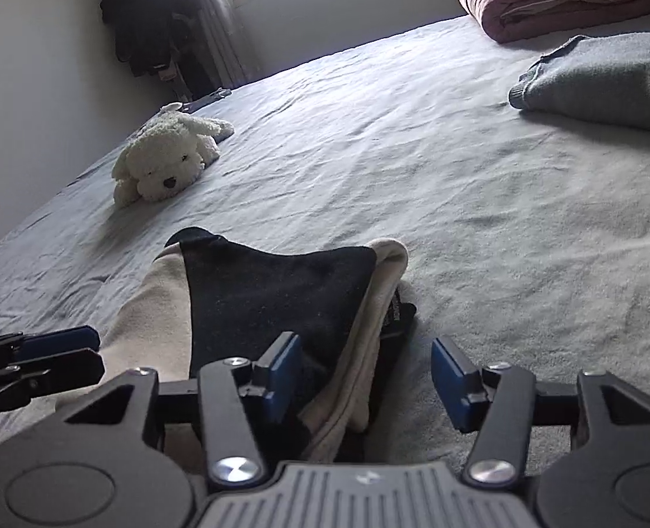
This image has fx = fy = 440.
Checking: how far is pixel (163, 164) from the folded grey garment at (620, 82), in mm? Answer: Approximately 622 millimeters.
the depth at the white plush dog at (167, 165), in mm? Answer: Maybe 649 millimeters.
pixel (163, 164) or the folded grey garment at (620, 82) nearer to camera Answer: The folded grey garment at (620, 82), it seems.
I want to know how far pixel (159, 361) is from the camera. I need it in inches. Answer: Roughly 8.0 inches from the viewpoint.
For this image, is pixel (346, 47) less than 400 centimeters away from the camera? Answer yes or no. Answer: Yes
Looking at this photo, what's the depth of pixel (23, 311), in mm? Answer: Depth: 513 millimeters.
